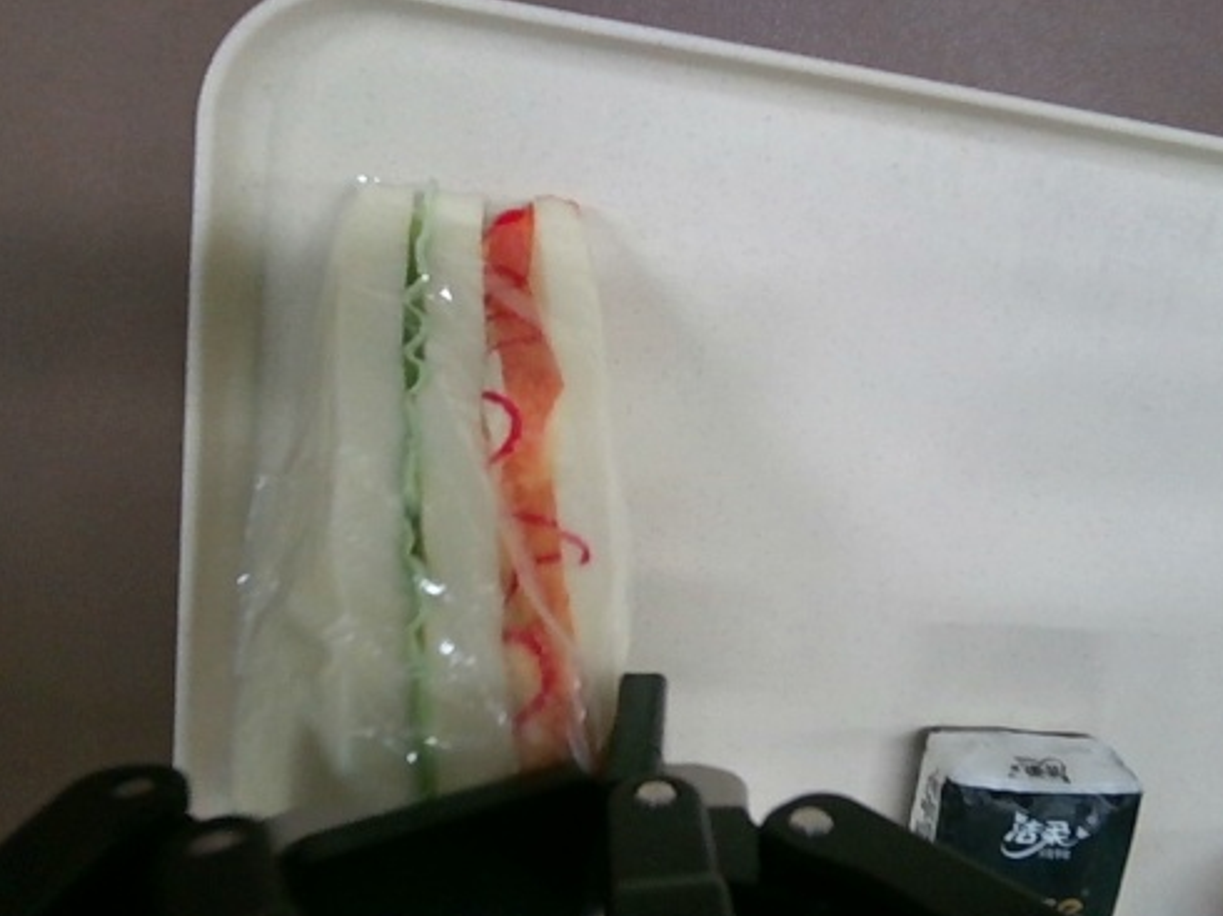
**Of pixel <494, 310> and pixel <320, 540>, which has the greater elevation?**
pixel <320, 540>

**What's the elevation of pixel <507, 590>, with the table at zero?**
89 mm

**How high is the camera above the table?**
233 mm

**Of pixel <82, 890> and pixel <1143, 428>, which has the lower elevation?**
pixel <1143, 428>

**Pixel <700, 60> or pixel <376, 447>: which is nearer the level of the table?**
pixel <700, 60>

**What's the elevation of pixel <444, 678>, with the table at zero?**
96 mm

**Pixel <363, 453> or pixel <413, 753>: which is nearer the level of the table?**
pixel <363, 453>

